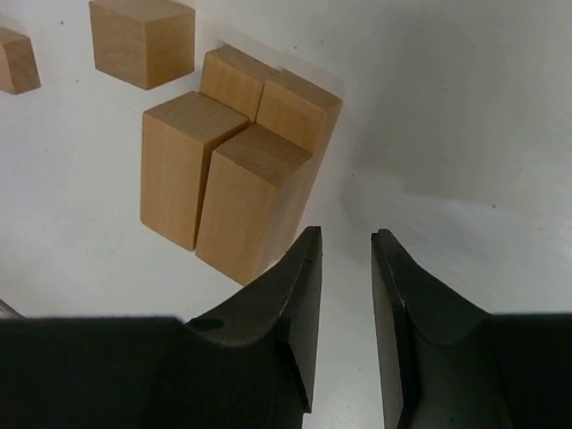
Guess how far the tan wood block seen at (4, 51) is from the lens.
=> 20.1 centimeters
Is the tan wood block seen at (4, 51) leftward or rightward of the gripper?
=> left
